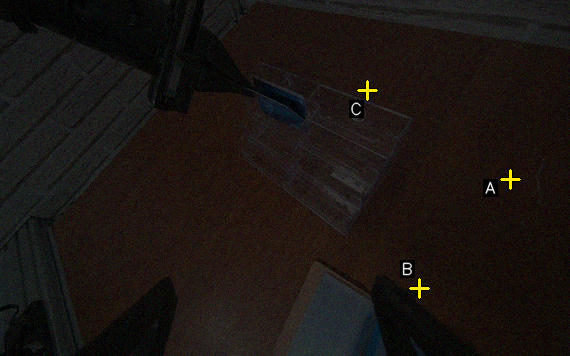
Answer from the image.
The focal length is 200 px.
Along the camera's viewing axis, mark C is 0.31 m out.
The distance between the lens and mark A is 0.22 m.
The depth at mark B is 0.20 m.
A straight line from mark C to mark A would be 0.19 m long.
